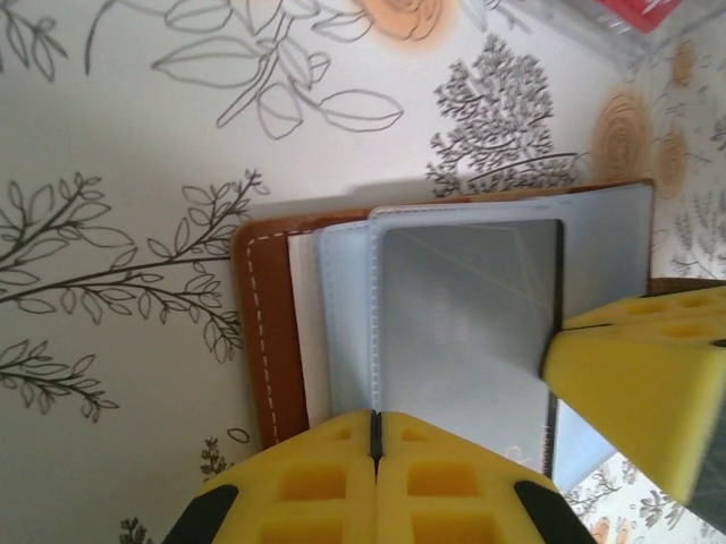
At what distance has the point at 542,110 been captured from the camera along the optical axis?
126 millimetres

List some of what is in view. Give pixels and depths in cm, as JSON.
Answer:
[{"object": "grey card", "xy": [465, 319], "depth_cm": 10.7}]

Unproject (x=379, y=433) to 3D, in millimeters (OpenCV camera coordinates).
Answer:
(2, 29, 79)

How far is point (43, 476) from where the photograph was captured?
0.07 m

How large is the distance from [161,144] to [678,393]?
110mm

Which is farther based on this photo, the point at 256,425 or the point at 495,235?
the point at 495,235

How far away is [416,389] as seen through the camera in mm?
102

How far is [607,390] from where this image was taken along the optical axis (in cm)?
10.5

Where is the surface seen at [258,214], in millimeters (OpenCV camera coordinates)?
(-20, -11, 82)

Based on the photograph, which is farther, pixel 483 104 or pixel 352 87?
pixel 483 104

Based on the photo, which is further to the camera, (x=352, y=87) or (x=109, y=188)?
(x=352, y=87)

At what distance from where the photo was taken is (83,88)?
0.06 m

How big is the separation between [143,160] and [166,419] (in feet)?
0.15

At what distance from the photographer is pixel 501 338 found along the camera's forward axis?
11.5cm

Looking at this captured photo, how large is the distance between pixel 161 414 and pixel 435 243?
0.212ft

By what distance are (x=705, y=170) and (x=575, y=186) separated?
10.7cm

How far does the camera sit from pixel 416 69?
0.10 m

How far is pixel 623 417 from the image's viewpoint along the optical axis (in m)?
0.10
